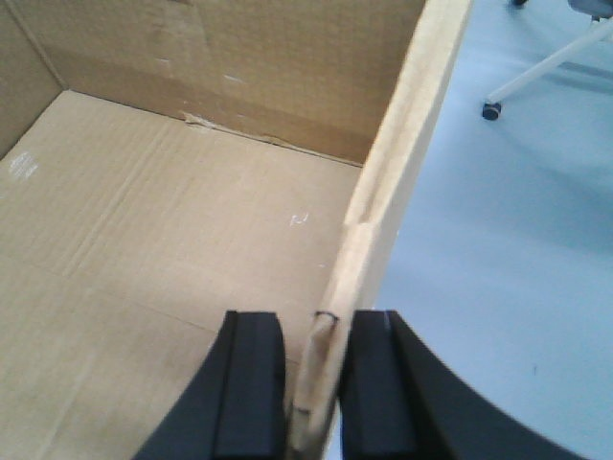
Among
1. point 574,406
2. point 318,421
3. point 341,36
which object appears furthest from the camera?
point 574,406

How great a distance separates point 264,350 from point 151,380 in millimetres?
211

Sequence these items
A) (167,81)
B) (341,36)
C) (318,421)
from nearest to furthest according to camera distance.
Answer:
(318,421) < (341,36) < (167,81)

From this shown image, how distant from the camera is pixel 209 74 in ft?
1.021

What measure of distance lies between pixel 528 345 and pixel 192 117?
2.998 ft

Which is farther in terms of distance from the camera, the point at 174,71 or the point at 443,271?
the point at 443,271

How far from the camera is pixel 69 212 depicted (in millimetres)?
345

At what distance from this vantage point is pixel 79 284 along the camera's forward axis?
31.5cm

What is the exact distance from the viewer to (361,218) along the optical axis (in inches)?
4.52

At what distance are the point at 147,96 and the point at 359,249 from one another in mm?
284

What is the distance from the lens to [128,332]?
284 millimetres

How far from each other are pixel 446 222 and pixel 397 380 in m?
1.081

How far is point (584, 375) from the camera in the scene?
100.8 centimetres

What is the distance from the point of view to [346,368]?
10.0cm

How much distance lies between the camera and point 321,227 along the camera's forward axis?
33.4 cm

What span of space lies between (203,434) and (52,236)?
0.309m

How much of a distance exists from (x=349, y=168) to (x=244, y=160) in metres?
0.076

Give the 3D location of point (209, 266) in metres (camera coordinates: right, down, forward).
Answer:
(-0.063, 0.033, 0.309)

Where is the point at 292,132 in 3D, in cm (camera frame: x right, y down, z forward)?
(-1.0, -5.6, 32.4)

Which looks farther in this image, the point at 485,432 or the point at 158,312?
the point at 158,312

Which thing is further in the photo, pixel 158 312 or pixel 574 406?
pixel 574 406

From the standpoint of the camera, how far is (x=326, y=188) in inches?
13.33

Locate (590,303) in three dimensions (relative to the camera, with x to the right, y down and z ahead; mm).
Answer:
(594, 185, 1013)
